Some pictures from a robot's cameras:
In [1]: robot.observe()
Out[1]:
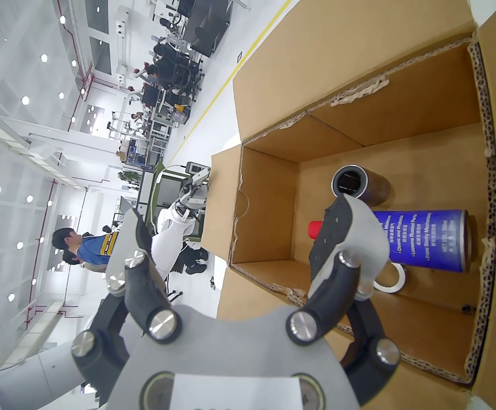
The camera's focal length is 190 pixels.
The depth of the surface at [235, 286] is 0.3 m.
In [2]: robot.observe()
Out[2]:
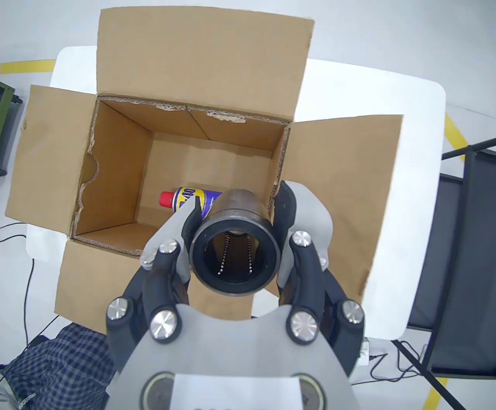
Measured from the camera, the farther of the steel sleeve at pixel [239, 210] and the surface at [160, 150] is the surface at [160, 150].
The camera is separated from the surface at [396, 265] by 0.4 m.
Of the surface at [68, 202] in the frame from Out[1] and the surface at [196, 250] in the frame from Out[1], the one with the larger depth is the surface at [68, 202] in the frame from Out[1].
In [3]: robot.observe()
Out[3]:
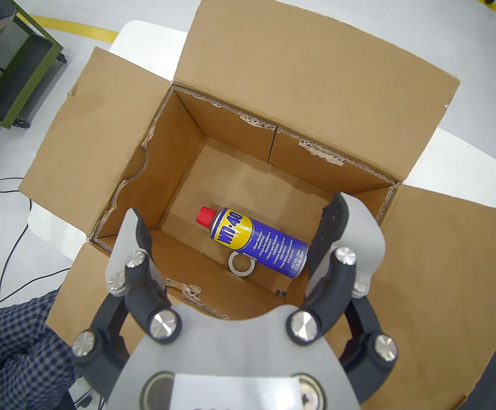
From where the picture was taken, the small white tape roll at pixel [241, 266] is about 0.4 m away.
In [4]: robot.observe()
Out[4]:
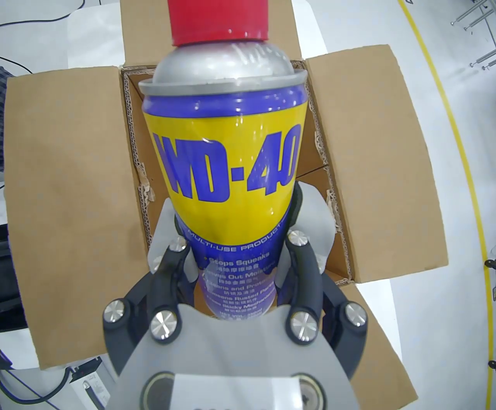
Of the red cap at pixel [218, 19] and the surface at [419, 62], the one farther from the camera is the surface at [419, 62].
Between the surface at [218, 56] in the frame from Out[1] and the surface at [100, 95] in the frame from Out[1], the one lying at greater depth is the surface at [100, 95] in the frame from Out[1].
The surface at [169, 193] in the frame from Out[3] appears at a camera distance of 0.4 m.
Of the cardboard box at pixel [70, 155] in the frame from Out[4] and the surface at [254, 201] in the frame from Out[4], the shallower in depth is the surface at [254, 201] in the frame from Out[4].
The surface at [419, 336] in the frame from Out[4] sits 1.1 m from the camera.
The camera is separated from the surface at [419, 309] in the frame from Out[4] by 1.2 m.
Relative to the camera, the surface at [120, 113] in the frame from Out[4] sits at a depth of 0.2 m.
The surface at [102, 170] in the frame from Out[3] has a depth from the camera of 0.2 m.
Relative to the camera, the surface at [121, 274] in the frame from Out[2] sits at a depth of 0.3 m.
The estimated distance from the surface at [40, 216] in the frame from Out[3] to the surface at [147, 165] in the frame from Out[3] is 0.4 m.
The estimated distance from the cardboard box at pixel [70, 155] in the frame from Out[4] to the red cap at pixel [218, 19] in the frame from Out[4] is 0.2 m.
